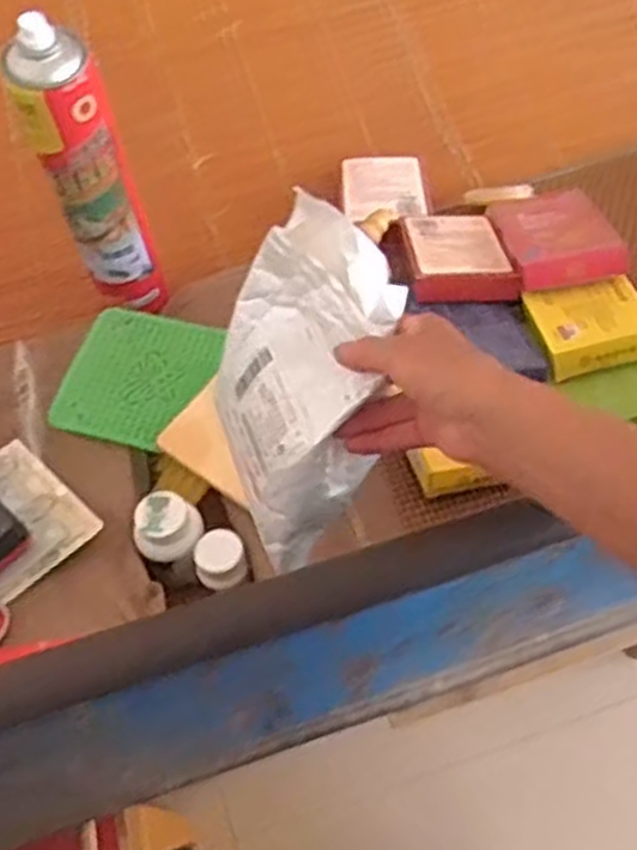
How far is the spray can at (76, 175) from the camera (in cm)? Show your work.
Endpoints: (23, 11), (159, 311)
Actual size ≈ 27.5 cm
Size in pixels = √((159 - 23)² + (311 - 11)²) = 329 px
Focal length ≈ 920 px
Depth = focal length · actual size / size in pixels = 920 · 27.5 / 329 = 76.9 cm
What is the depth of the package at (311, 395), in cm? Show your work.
Endpoints: (343, 213), (275, 572)
Actual size ≈ 23.1 cm
Size in pixels = √((343 - 275)² + (572 - 213)²) = 365 px
Depth = focal length · actual size / size in pixels = 920 · 23.1 / 365 = 58.2 cm
